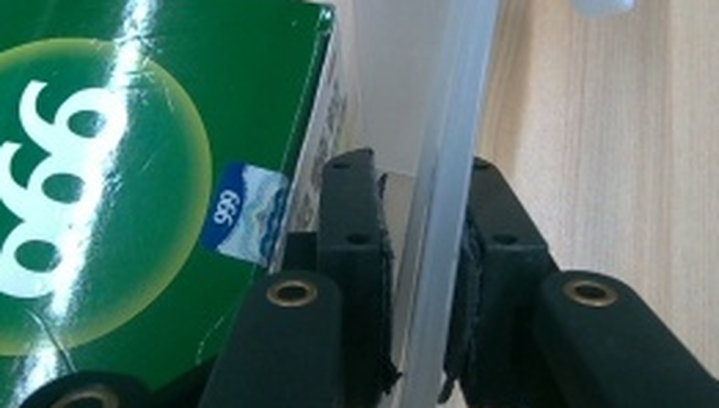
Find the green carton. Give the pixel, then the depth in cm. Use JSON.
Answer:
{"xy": [59, 194], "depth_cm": 17.2}

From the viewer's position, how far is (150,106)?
17.7 cm

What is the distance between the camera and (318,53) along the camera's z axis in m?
0.18

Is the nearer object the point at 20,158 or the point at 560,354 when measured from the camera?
the point at 560,354

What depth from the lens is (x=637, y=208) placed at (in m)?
0.18

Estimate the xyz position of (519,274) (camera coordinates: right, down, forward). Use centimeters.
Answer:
(2.2, 1.0, 8.2)

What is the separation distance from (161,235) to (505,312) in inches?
4.44

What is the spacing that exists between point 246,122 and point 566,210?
0.10 m

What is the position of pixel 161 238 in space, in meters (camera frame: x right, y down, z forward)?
(-0.055, 0.010, 0.167)

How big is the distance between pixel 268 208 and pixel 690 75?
0.14m

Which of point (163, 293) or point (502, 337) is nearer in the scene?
point (502, 337)

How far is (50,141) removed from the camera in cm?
17.6

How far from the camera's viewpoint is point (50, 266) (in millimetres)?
166

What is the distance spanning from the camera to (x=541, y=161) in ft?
0.60

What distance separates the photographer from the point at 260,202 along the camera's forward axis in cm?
16.8

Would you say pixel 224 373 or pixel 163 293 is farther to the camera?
pixel 163 293

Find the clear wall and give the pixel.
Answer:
(455, 111)

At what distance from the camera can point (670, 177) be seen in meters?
0.18

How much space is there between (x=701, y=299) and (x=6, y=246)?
0.20 metres
